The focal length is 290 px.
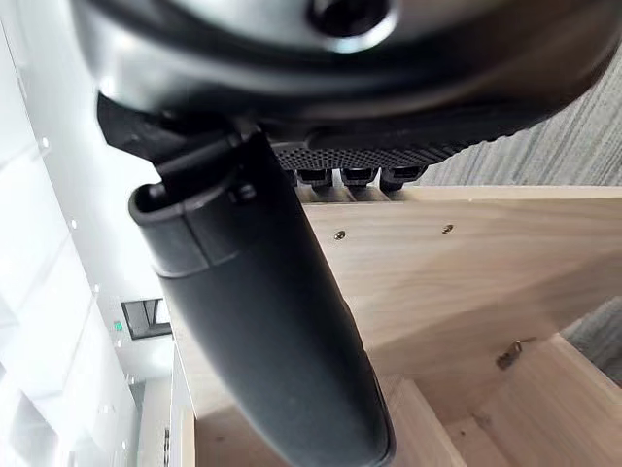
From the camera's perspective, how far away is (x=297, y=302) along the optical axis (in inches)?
2.39

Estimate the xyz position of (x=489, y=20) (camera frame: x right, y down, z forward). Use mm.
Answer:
(23, -29, 40)

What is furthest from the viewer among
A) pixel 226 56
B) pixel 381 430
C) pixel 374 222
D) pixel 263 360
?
pixel 374 222

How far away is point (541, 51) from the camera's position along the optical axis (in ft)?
0.149

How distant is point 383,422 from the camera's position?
0.089 metres

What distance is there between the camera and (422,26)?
4.0cm

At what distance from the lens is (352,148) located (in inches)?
2.62

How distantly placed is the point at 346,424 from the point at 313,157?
68mm

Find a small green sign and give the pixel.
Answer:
[117, 327]

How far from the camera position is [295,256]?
0.200ft

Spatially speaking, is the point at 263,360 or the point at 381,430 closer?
the point at 263,360

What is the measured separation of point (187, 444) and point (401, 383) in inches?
12.61

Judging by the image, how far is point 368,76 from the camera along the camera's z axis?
0.048m

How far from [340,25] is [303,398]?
73 millimetres

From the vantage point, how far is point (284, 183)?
6.4cm

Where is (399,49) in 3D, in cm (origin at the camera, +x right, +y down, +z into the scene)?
(1.2, -2.7, 4.2)

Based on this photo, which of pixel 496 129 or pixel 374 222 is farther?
pixel 374 222
